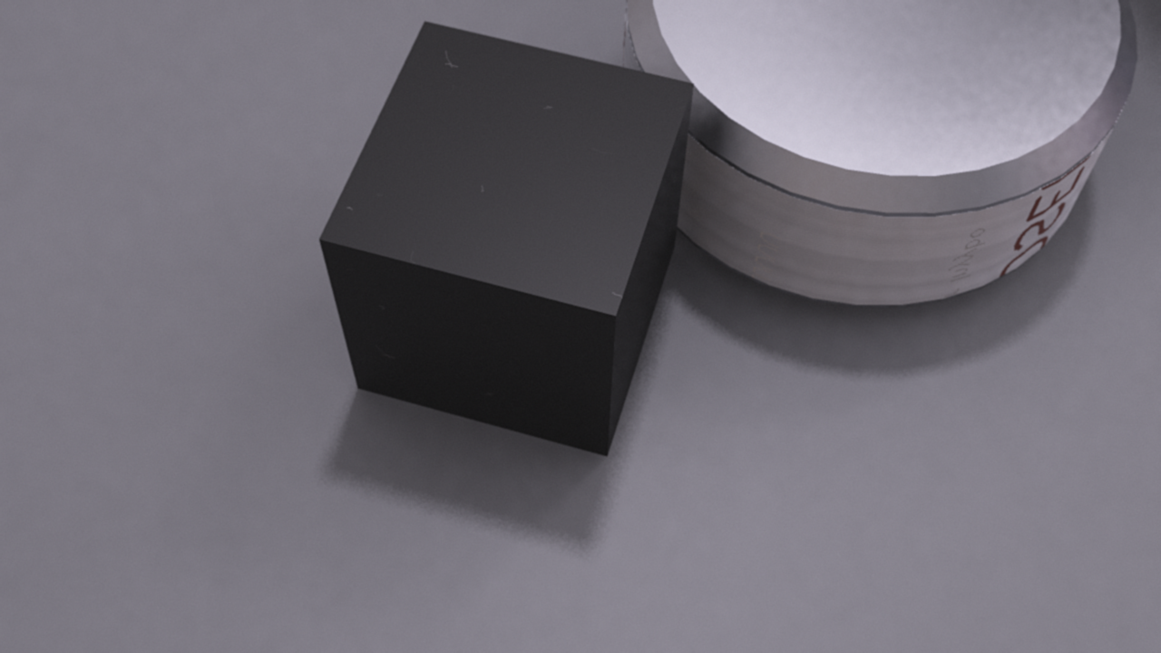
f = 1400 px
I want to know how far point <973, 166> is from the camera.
213 millimeters
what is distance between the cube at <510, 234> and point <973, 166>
72 millimeters
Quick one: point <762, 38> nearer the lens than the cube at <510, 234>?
no
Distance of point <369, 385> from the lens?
230 millimeters
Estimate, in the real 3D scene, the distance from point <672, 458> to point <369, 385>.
51 millimeters
